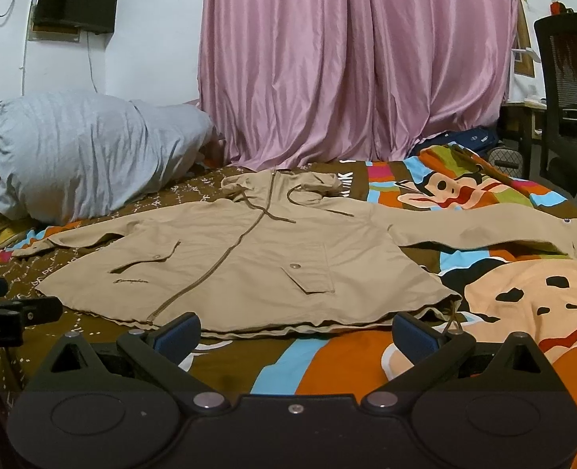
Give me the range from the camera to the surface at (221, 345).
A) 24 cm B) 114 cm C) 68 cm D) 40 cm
A
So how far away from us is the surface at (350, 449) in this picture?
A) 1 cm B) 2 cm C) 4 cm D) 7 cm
C
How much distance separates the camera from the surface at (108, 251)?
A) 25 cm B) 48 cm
B
